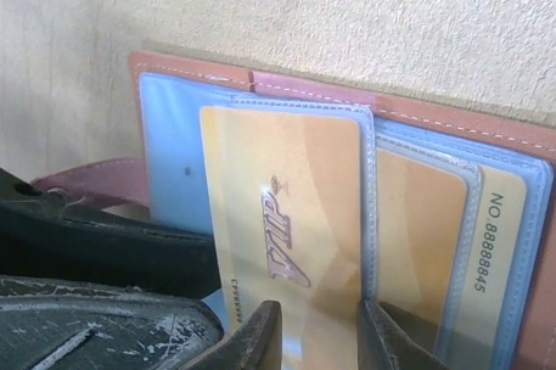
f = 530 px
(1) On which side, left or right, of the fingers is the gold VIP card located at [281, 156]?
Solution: Left.
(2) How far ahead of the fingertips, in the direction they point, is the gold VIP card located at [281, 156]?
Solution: About 3.3 cm.
